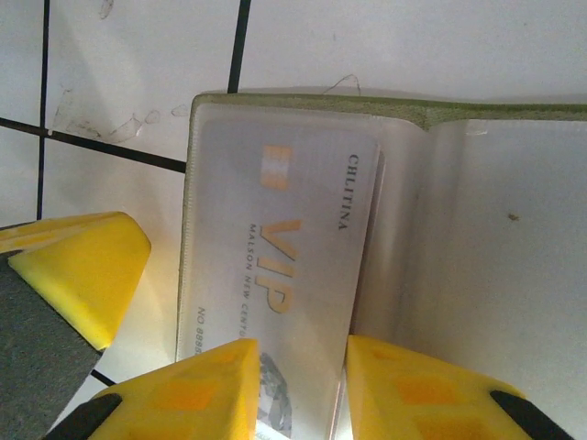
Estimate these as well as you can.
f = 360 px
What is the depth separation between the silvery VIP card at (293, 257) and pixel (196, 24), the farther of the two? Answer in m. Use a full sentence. Measured from the camera, pixel (196, 24) sits behind the silvery VIP card at (293, 257) by 0.020 m.
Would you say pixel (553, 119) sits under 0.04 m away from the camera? no
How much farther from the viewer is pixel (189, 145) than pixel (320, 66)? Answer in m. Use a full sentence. The extra depth of pixel (189, 145) over pixel (320, 66) is 0.021 m.
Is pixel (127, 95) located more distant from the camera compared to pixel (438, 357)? yes
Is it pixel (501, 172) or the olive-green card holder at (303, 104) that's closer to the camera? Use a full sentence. Of pixel (501, 172) and the olive-green card holder at (303, 104), the camera is closer to pixel (501, 172).
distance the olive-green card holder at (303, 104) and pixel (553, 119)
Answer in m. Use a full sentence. The estimated distance from pixel (553, 119) to the olive-green card holder at (303, 104) is 0.056 m.
